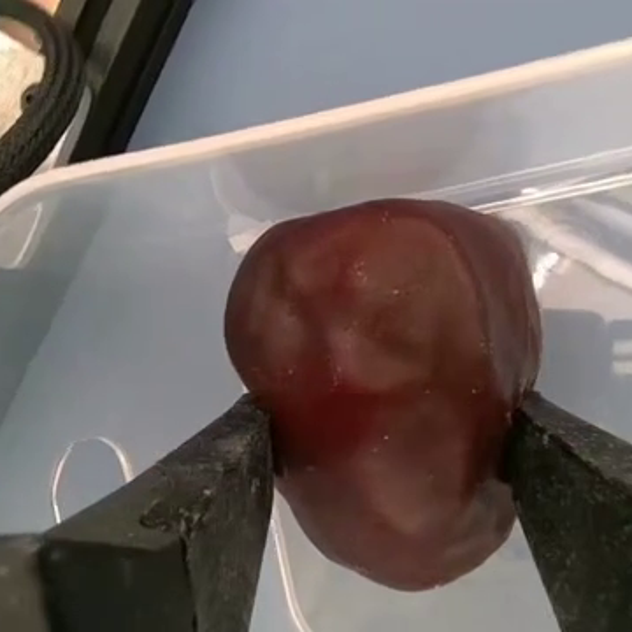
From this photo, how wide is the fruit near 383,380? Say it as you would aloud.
five centimetres
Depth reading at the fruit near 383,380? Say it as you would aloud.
eight centimetres
